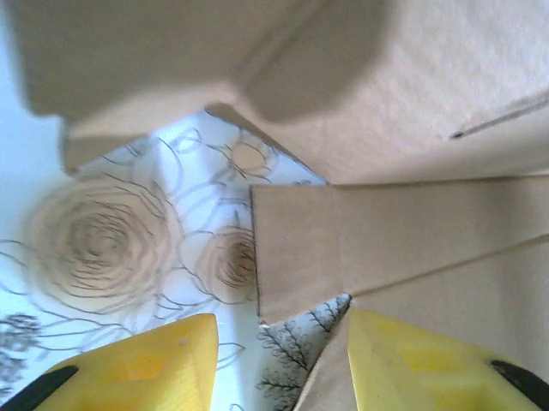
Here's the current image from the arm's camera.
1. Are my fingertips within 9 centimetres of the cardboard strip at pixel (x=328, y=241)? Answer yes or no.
Yes.
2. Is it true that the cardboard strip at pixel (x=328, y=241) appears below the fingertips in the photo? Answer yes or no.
No.
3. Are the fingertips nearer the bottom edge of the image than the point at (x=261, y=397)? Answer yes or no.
No.
